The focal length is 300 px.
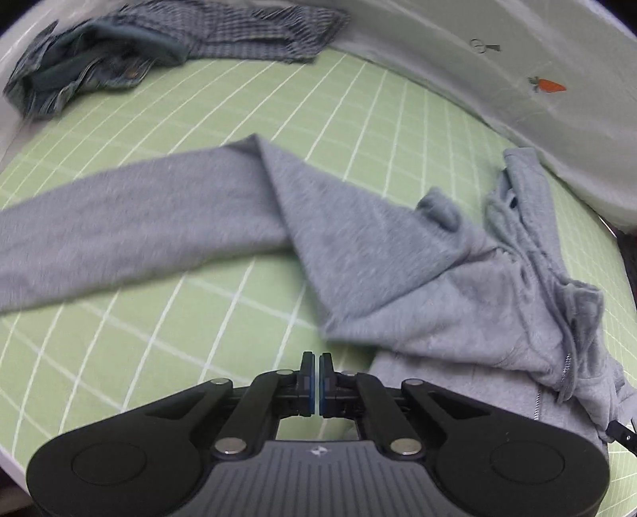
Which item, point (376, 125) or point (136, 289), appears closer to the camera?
point (136, 289)

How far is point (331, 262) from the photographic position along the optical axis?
0.19 meters

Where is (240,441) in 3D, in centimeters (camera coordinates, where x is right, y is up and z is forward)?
(-1.8, -3.5, 6.1)

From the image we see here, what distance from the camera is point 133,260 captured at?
164mm

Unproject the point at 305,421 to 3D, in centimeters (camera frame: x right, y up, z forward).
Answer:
(-0.8, -7.8, 16.4)

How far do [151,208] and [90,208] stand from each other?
0.06m

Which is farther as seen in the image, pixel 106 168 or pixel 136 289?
pixel 106 168

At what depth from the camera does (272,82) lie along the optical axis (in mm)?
300

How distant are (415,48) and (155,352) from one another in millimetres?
565

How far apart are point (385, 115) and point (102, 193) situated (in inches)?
12.89

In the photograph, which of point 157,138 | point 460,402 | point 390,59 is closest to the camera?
point 460,402

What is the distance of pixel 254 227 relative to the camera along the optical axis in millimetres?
194

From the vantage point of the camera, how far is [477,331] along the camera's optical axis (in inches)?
7.35

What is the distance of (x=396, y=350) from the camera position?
0.18 metres

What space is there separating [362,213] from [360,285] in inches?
2.22

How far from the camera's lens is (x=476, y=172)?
32.7cm

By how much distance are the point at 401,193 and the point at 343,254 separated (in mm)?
114

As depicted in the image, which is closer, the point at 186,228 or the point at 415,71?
the point at 186,228

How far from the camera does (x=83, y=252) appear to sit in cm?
15.7

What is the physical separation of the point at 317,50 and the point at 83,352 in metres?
0.51

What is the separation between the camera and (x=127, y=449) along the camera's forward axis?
0.05m

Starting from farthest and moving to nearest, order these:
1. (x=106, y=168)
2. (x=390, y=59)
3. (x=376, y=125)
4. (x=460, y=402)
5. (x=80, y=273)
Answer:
1. (x=390, y=59)
2. (x=376, y=125)
3. (x=106, y=168)
4. (x=80, y=273)
5. (x=460, y=402)

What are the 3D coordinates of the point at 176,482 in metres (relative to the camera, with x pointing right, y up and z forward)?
(-0.028, -0.038, 0.044)
